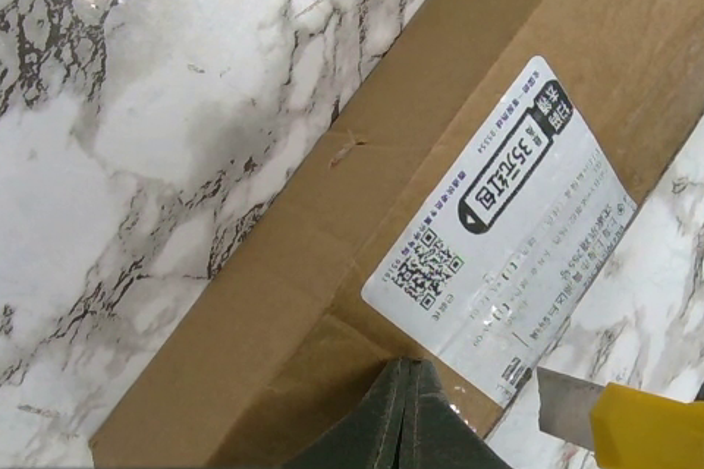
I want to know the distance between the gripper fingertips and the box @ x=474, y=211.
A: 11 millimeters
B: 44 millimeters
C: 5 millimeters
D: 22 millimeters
B
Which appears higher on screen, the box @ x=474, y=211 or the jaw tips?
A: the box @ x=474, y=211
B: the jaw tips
A
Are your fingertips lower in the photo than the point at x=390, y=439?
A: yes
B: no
B
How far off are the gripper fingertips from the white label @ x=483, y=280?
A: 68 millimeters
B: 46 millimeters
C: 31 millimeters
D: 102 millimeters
C
